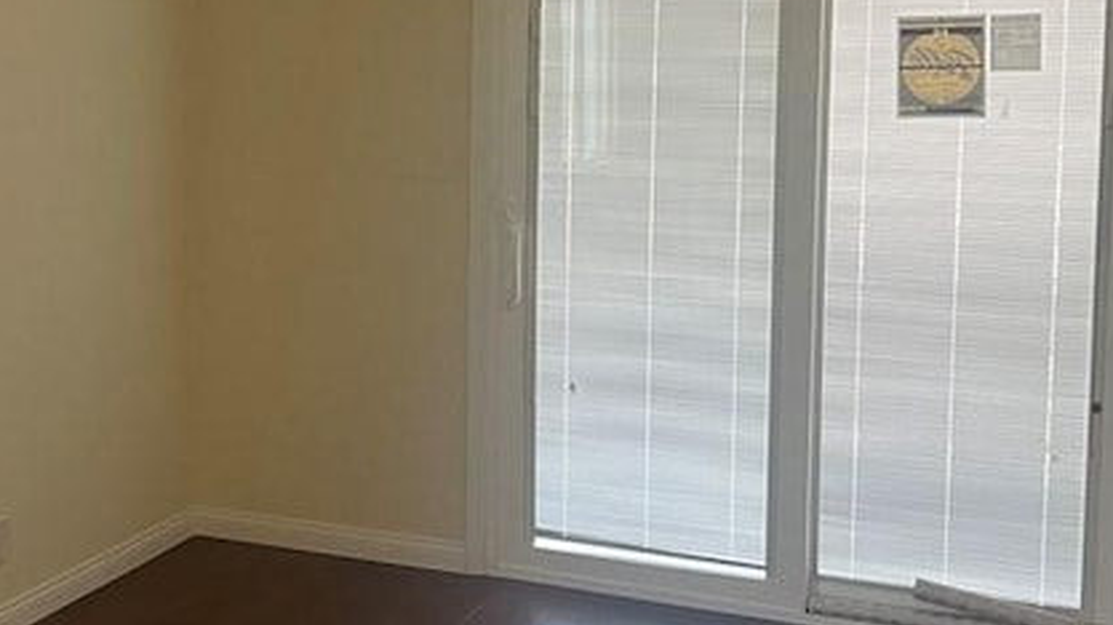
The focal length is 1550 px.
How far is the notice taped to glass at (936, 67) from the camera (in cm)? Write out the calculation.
Edges: (941, 16), (941, 118)
Physical size ≈ 27.4 cm
Apparent size = 118 - 16 = 102 px
Depth = focal length · physical size / apparent size = 1550 · 27.4 / 102 = 416.4 cm
